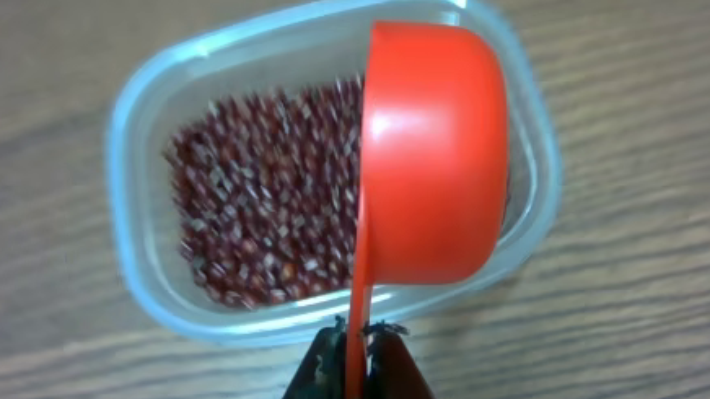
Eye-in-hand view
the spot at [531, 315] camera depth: 9 in
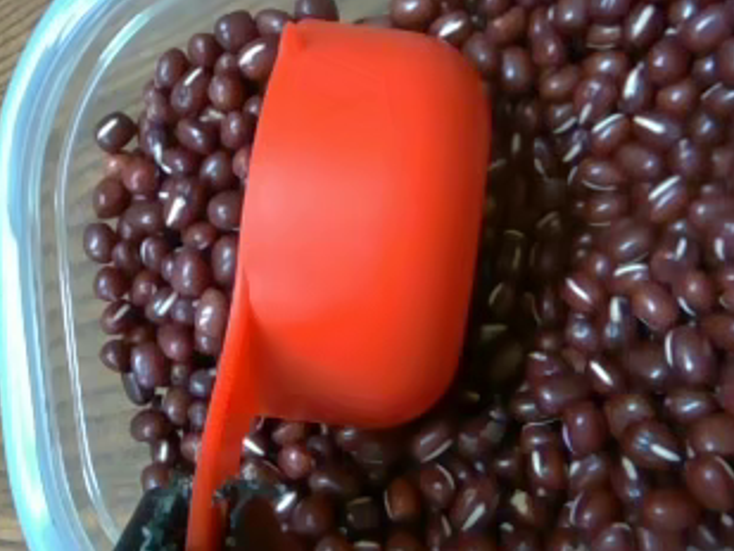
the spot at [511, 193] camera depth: 5 in
